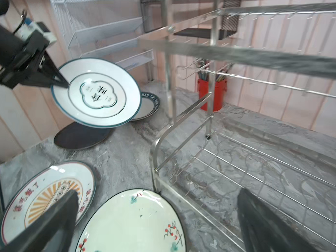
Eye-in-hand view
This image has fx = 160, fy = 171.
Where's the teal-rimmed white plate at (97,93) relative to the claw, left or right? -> Left
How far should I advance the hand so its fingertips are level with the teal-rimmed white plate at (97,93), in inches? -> Around 11.8 inches
